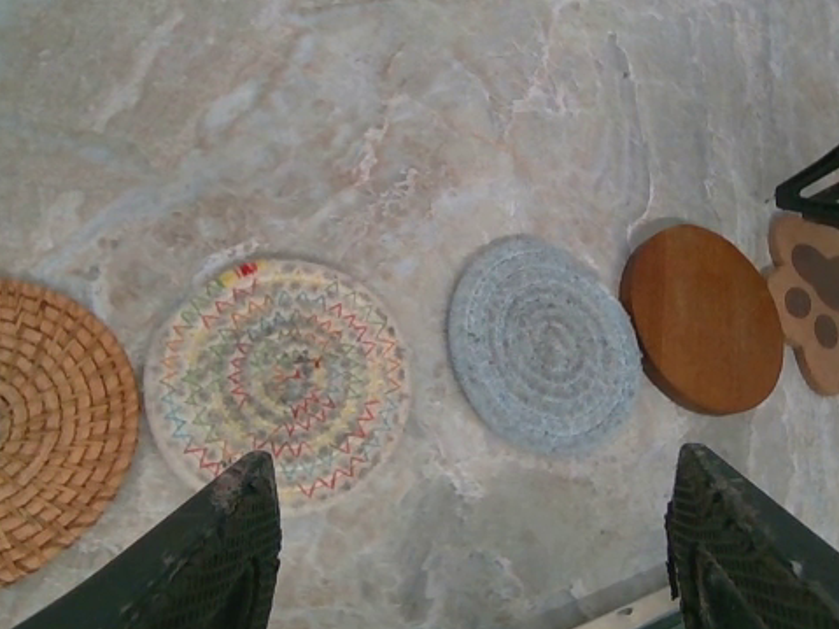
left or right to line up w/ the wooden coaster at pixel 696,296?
Easy: right.
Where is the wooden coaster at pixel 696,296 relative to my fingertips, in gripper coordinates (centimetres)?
Go 12.7 centimetres right, 12.9 centimetres down and 26.1 centimetres forward.
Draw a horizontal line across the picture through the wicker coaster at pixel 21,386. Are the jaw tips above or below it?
In the picture, the jaw tips are below the wicker coaster at pixel 21,386.
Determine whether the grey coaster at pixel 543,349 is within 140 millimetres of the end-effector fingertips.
no
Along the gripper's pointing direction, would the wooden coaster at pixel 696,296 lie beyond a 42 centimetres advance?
no
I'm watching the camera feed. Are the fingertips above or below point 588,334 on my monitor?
In the image, the fingertips are below point 588,334.
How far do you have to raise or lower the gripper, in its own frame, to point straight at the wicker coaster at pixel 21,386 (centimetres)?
It's 8.2 centimetres down in the gripper's frame.
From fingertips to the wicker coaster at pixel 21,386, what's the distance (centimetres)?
Around 21.7 centimetres, I'd say.
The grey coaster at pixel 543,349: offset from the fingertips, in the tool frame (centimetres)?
In the gripper frame, the offset from the fingertips to the grey coaster at pixel 543,349 is 3.6 centimetres right, 12.6 centimetres down and 20.7 centimetres forward.
